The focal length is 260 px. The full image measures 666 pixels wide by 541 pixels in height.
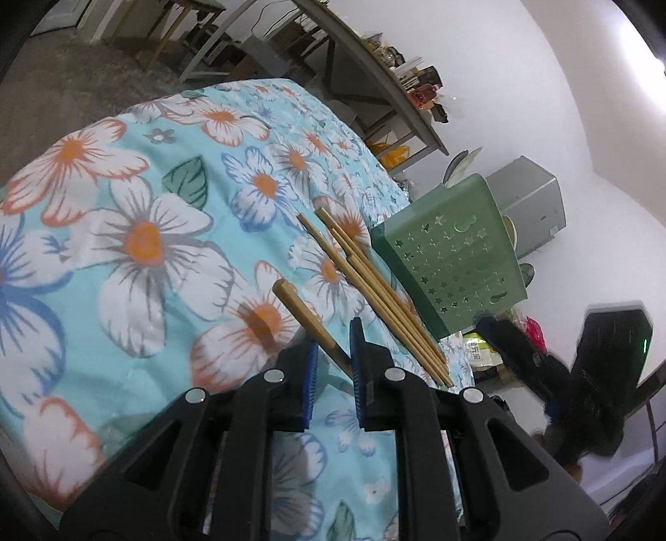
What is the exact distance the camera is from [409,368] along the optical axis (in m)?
0.19

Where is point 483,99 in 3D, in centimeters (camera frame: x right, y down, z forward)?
(135.1, -150.2, 166.1)

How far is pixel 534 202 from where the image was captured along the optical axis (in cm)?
159.7

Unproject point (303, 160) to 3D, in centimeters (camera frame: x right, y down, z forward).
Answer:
(-2.5, -8.3, 19.1)

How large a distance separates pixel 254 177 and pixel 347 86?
1.96 m

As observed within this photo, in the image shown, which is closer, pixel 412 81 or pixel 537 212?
pixel 412 81

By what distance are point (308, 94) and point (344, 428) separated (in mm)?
513

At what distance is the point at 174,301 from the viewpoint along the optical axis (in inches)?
2.97

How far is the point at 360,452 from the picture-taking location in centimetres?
10.8

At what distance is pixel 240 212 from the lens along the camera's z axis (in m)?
0.12

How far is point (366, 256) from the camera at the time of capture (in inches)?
8.68

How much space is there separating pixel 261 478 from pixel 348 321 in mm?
119

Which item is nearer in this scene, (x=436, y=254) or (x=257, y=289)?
(x=257, y=289)

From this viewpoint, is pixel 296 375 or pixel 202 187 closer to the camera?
pixel 296 375

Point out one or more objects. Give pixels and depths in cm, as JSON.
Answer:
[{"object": "cluttered shelf", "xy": [408, 83], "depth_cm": 112.8}, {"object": "floral blue cloth", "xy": [166, 233], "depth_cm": 8.2}, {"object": "green perforated basket", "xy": [453, 258], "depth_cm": 25.5}]

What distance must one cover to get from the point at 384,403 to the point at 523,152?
2.85 meters

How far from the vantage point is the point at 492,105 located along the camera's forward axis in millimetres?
1676

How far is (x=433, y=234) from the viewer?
245mm
